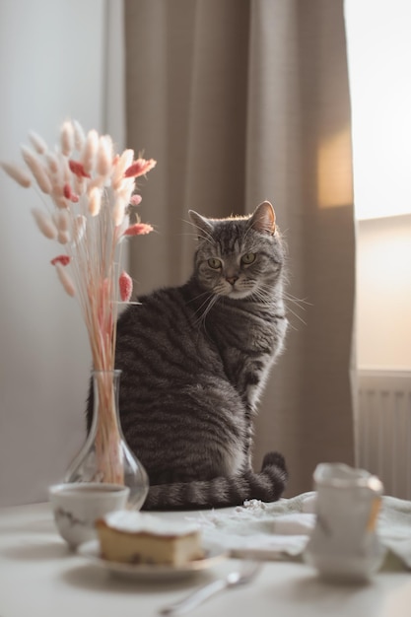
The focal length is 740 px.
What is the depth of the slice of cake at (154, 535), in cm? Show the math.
Edges: (97, 533), (201, 545)
Physical span across the line of sight ≈ 12.0 cm
Apparent span = √((201 - 97)² + (545 - 533)²) = 105 px
Depth = focal length × physical span / apparent span = 740 × 12.0 / 105 = 84.6 cm
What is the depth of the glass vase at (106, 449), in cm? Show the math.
Edges: (119, 370), (89, 482)
Physical span across the line of sight ≈ 17.7 cm
Apparent span = √((119 - 89)² + (482 - 370)²) = 116 px
Depth = focal length × physical span / apparent span = 740 × 17.7 / 116 = 112.9 cm
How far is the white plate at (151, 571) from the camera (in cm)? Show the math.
Edges: (76, 552), (227, 557)
Physical span across the line of sight ≈ 17.2 cm
Apparent span = √((227 - 76)² + (557 - 552)²) = 151 px
Depth = focal length × physical span / apparent span = 740 × 17.2 / 151 = 84.3 cm
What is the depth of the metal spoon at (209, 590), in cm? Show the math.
Edges: (162, 616), (260, 566)
Physical span across the line of sight ≈ 12.2 cm
Apparent span = √((260 - 162)² + (616 - 566)²) = 110 px
Depth = focal length × physical span / apparent span = 740 × 12.2 / 110 = 82.1 cm
